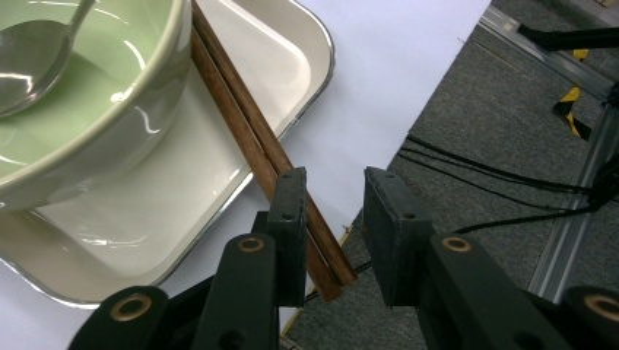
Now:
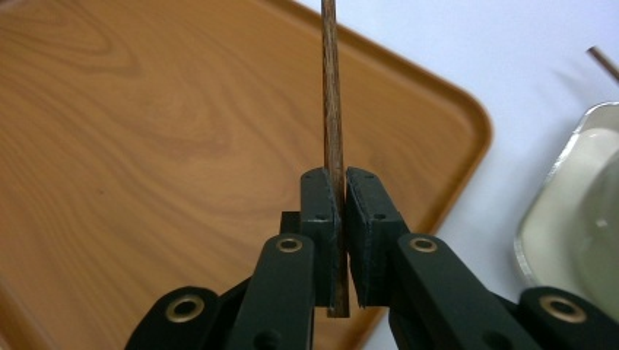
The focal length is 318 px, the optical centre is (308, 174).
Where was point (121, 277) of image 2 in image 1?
out of view
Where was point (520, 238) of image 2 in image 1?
out of view
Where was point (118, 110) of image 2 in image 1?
out of view
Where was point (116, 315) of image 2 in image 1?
out of view
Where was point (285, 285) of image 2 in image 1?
on the gripper
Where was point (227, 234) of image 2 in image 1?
out of view
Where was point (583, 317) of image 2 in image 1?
on the gripper
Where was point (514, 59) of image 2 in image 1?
out of view
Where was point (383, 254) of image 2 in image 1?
on the gripper
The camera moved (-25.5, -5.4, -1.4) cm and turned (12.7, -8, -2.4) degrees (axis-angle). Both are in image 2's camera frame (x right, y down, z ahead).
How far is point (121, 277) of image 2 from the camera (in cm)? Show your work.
Same point in image 1: out of view, so can't triangulate
Depth by eye ≈ 16.2 cm
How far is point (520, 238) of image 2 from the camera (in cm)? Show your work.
Same point in image 1: out of view, so can't triangulate
Depth by eye ≈ 17.1 cm
